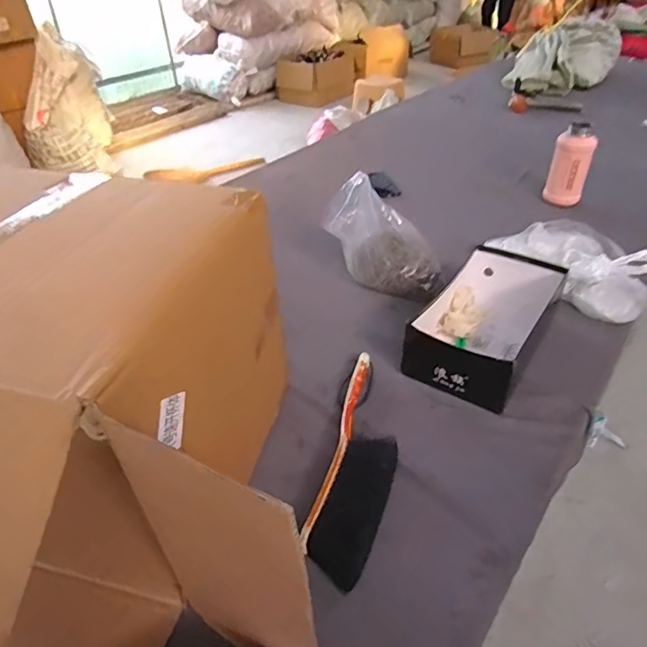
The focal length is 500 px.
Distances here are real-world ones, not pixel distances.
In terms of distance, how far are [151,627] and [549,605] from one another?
0.94 metres

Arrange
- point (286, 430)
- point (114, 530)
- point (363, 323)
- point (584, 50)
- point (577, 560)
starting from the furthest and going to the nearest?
point (584, 50) → point (577, 560) → point (363, 323) → point (286, 430) → point (114, 530)

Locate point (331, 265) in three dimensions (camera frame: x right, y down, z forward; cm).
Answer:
(1.6, -11.3, 98.4)

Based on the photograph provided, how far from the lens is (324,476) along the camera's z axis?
0.66m

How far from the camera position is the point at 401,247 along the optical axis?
97.0cm

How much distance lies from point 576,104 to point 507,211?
32.24 inches

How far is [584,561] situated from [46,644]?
1.09 meters

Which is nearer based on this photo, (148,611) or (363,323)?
(148,611)

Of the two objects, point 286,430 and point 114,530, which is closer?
point 114,530

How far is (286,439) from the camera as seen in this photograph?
29.63 inches

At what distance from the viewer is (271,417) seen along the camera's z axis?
0.71m

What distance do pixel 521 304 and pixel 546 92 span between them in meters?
1.49

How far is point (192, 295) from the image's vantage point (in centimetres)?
52.6

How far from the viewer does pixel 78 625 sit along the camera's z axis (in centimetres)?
52.0

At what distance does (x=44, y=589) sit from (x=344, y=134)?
4.791ft

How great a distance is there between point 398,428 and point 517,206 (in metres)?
0.84

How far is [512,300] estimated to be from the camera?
90.6cm

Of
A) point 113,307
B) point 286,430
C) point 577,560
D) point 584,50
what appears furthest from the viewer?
point 584,50

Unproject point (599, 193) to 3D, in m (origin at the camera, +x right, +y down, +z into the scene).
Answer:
(0.731, -0.344, 1.325)

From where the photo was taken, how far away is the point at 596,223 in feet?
3.96

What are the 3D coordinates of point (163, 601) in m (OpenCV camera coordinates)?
(-0.175, 0.303, 0.547)

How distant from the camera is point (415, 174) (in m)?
1.49

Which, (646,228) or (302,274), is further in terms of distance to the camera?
(646,228)
